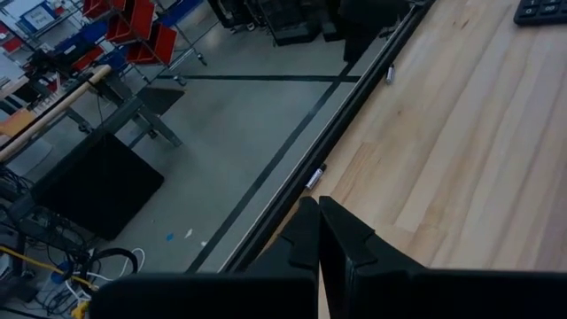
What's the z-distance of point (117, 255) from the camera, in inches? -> 76.5 inches
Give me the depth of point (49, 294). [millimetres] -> 2074 millimetres
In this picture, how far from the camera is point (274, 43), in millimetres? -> 3136 millimetres
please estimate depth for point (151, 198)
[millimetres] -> 2265 millimetres
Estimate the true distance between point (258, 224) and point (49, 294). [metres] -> 2.556 metres
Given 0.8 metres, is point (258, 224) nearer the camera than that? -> Yes
